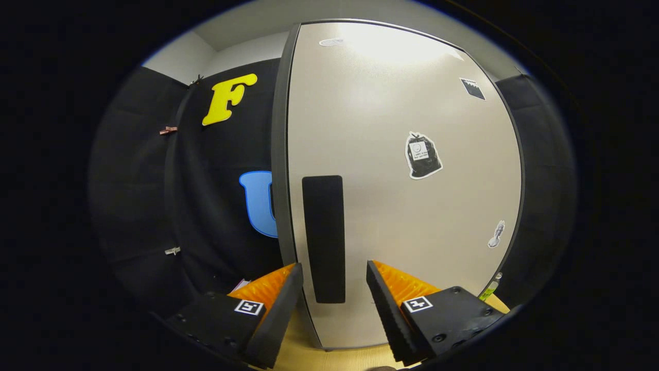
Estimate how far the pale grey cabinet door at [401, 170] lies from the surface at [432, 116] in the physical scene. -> approx 8.1 cm
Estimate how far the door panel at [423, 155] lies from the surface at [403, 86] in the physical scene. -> approx 9.1 cm
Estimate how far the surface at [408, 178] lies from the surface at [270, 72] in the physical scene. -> approx 78.4 cm
